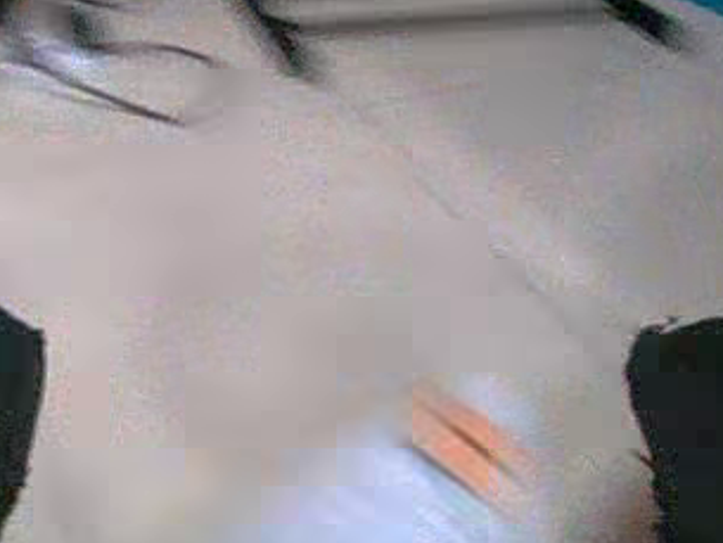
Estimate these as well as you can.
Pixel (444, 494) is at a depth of 15.5 inches.
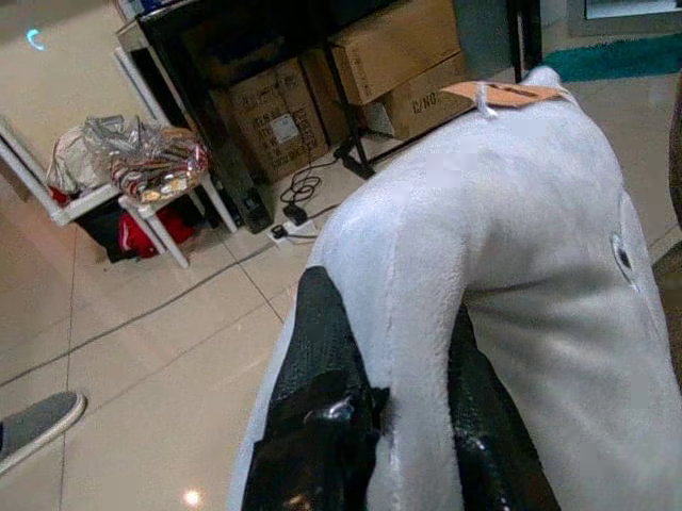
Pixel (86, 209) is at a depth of 57.7 inches.
